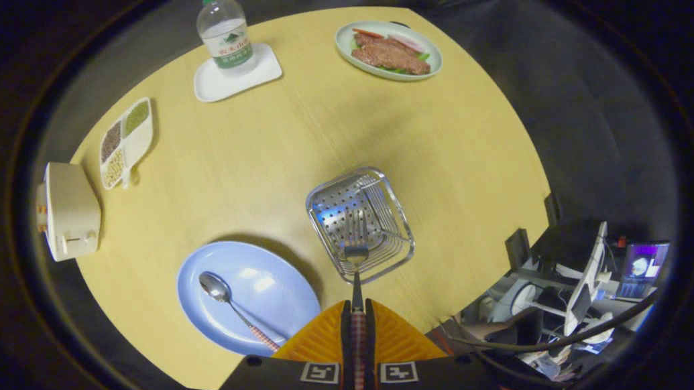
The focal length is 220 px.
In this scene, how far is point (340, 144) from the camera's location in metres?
0.297

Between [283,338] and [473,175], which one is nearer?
[283,338]

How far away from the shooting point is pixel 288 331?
245 mm

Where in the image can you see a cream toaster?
(68, 211)

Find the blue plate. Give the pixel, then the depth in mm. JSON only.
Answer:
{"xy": [263, 286], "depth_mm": 252}

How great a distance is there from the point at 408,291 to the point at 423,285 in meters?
0.027

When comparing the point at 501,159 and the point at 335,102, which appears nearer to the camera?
the point at 335,102

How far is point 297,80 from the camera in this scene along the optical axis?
296mm

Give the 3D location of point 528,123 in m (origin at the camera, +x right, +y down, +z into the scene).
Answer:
(0.482, -0.246, 0.414)

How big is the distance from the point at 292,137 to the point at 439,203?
0.239 m

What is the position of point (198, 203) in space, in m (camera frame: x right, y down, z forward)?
(-0.206, 0.007, 0.254)

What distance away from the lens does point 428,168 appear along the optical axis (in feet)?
1.029

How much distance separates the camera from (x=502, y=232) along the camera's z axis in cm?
32.8

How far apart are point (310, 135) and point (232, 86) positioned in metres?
0.169

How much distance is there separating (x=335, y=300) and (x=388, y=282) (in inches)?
3.20

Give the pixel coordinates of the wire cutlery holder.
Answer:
(390, 204)

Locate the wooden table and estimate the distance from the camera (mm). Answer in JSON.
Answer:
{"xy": [304, 142], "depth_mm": 290}

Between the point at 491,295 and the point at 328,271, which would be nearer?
the point at 328,271

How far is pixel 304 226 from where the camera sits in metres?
0.278

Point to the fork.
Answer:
(356, 251)

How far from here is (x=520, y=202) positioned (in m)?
0.344

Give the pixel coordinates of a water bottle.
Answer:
[225,35]

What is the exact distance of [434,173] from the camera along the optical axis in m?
0.314
